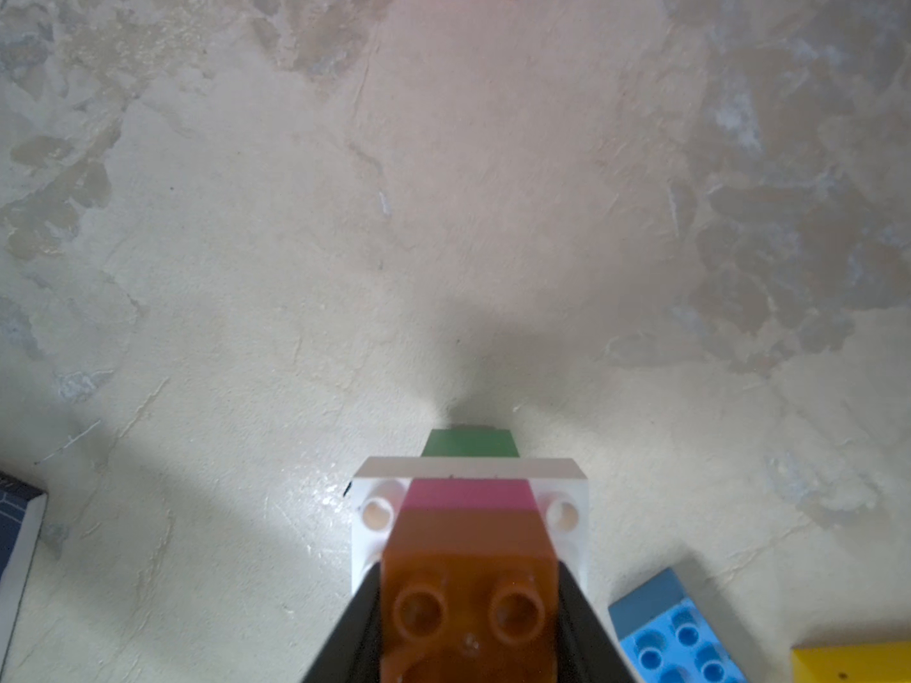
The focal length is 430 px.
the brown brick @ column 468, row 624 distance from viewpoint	3 inches.
